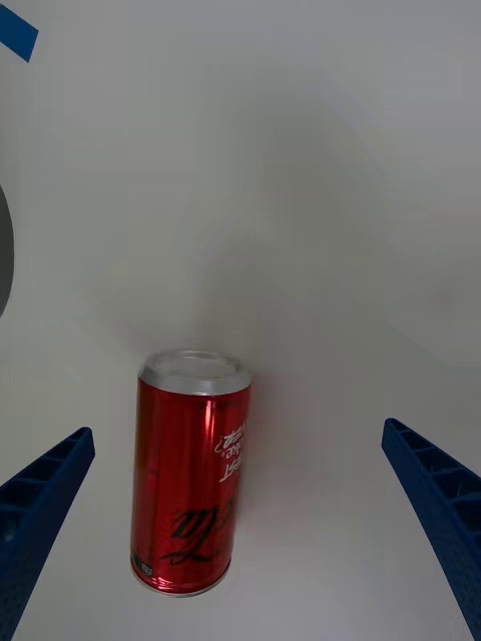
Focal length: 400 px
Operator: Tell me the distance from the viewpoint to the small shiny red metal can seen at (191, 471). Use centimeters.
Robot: 16.7cm
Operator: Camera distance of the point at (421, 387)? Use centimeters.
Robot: 16.6cm
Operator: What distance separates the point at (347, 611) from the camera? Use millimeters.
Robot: 194mm
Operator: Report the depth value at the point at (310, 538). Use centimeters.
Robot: 19.7cm
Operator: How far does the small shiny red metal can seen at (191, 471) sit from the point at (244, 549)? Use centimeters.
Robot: 8.2cm
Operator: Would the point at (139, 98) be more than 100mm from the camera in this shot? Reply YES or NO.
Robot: YES
